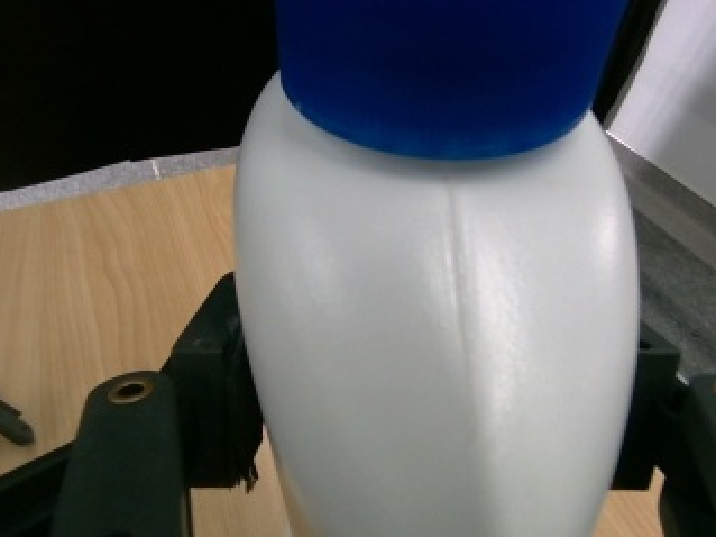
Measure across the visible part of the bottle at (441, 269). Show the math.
Real size ≈ 5.5 cm
Opposite edges: (236, 269), (636, 269)
Size in the image = 636 − 236 = 400 px
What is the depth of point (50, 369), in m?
0.38
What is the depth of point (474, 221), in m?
0.06
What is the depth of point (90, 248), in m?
0.47
